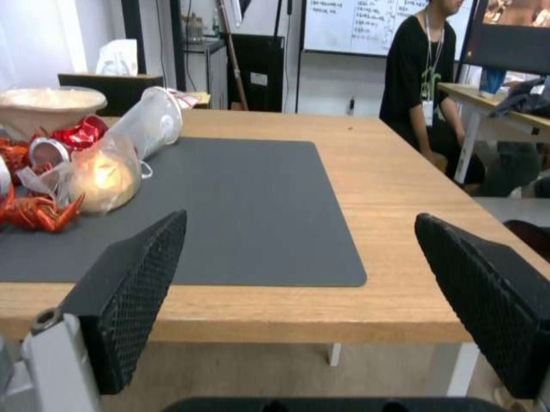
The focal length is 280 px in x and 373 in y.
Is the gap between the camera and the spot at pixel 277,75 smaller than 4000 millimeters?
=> yes
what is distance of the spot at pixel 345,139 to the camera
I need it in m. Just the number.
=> 0.630
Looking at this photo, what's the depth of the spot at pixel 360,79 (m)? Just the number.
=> 2.792
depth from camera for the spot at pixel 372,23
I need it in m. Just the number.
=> 2.353
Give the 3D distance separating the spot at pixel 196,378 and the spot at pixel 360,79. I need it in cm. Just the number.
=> 256.1
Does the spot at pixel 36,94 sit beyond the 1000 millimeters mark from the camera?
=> no
